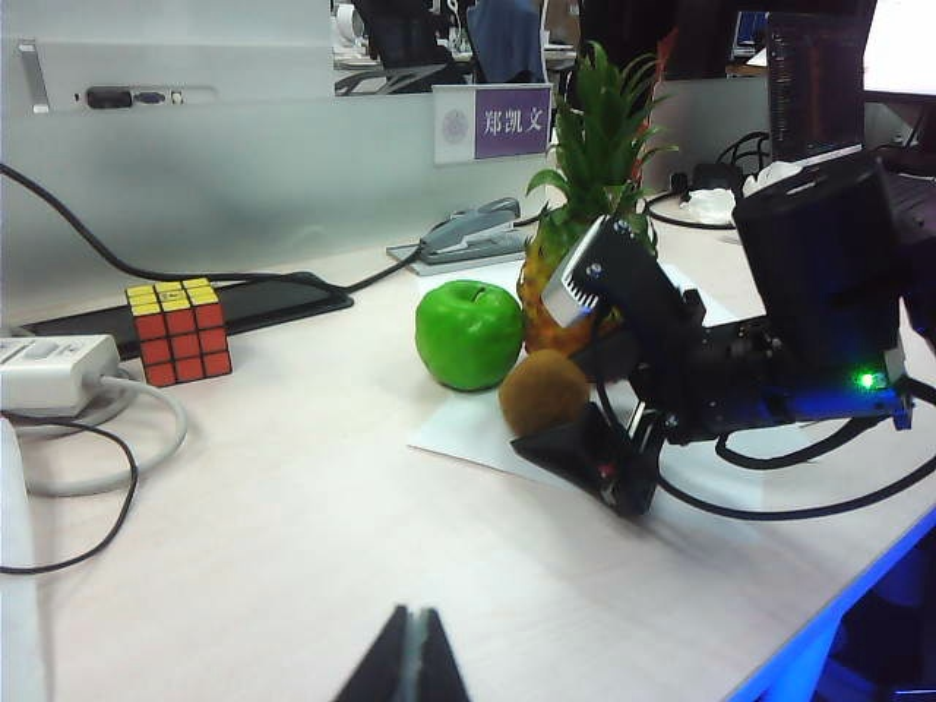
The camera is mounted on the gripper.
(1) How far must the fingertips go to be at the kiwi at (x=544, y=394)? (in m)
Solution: The gap between the jaw tips and the kiwi at (x=544, y=394) is about 0.31 m.
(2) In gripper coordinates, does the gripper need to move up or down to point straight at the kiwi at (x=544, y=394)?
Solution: In the end effector's frame, the vertical direction toward the kiwi at (x=544, y=394) is down.
